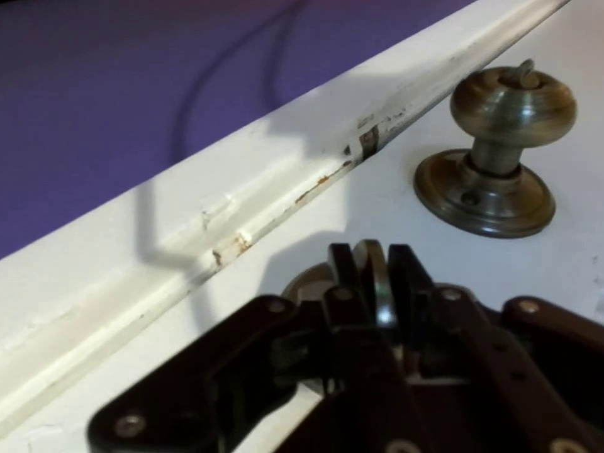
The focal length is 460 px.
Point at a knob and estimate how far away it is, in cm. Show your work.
Pixel: (513, 106)
Endpoints: (467, 230), (541, 72)
Size in pixels = √((541 - 467)² + (230 - 72)²) = 174 px
True size ≈ 7.5 cm
Depth = focal length · true size / size in pixels = 460 · 7.5 / 174 = 19.8 cm
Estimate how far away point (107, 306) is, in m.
0.165
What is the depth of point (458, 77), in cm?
33.9
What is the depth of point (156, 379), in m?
0.094
